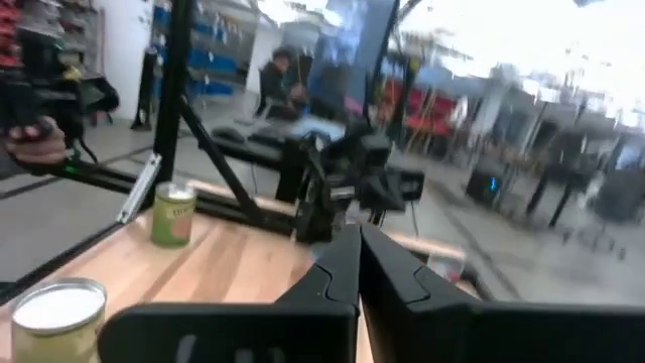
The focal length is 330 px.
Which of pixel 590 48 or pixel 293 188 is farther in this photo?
pixel 590 48

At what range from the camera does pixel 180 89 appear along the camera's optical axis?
653mm

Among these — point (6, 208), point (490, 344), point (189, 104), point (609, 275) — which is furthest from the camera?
point (609, 275)

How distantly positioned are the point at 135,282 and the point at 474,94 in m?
4.731

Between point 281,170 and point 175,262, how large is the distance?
0.602m

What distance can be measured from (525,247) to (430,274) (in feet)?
14.011

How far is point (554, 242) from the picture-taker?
4.103 metres

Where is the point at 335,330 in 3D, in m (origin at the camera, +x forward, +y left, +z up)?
(0.034, -0.001, -0.015)

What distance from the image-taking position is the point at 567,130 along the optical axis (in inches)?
166.61

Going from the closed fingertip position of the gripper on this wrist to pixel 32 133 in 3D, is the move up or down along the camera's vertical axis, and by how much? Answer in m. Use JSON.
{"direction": "up", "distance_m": 0.088}

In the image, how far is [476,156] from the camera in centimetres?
453.1

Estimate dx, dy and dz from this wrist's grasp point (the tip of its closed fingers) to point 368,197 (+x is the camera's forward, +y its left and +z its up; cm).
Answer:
(43.5, -5.8, -0.3)

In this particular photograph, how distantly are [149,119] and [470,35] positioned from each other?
4.226 m

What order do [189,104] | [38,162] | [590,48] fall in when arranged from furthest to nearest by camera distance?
[590,48] > [189,104] > [38,162]

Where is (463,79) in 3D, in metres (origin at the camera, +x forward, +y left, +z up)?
(4.387, -1.835, 1.410)

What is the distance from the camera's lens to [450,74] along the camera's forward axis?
4.405m

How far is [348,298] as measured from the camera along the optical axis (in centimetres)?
6.1

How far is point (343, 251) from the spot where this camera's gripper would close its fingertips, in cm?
2.8

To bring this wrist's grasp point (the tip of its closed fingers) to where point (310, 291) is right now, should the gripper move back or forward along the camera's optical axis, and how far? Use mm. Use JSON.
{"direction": "back", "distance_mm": 46}

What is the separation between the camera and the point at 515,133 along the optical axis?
437.0 centimetres

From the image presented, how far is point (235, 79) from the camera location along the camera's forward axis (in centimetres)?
396.9

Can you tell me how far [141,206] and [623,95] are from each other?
5.415 meters

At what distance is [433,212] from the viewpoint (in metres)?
3.980

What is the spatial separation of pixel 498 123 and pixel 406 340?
16.353ft

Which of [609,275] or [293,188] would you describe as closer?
[293,188]

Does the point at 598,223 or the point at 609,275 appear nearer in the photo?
the point at 609,275

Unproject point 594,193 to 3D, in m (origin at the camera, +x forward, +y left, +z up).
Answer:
(4.280, -3.532, -0.121)
